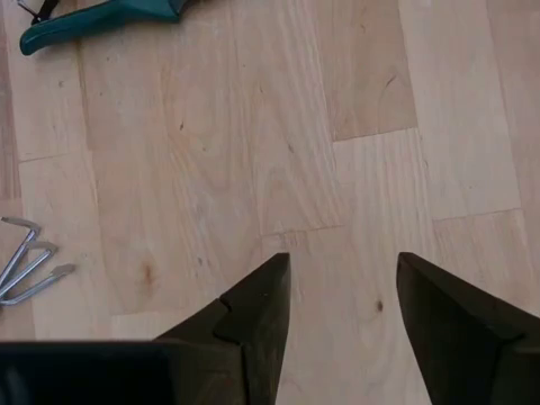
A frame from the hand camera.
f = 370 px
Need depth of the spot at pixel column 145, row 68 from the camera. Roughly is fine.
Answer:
22 cm
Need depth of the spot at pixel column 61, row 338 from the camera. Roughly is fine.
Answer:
22 cm
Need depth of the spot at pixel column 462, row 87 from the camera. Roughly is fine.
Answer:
19 cm
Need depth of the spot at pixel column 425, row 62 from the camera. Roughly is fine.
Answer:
19 cm
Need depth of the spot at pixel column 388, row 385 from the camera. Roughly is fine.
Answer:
19 cm
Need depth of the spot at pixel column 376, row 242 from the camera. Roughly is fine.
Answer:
19 cm
